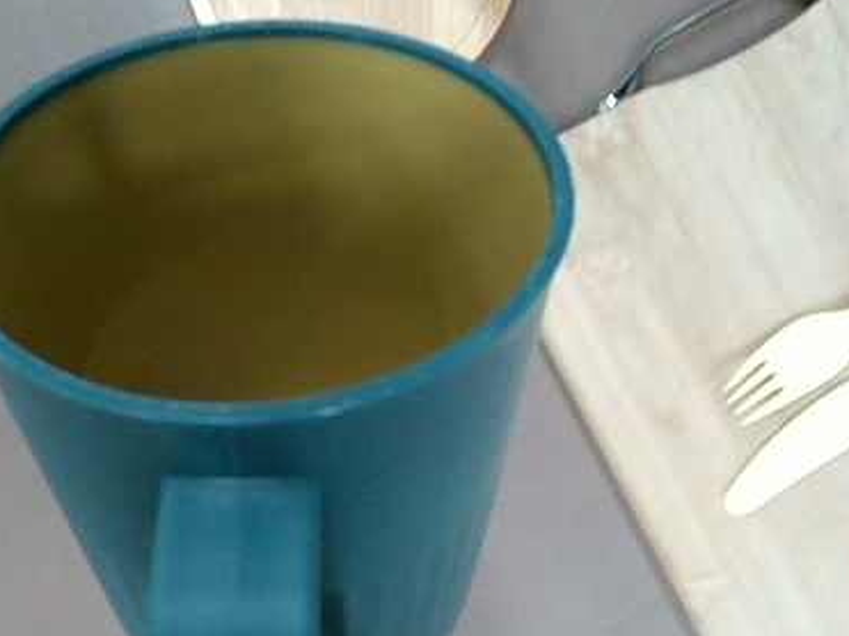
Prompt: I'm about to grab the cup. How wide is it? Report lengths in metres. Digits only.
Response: 0.068

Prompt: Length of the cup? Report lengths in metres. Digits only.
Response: 0.109

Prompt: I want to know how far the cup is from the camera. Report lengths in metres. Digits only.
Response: 0.163

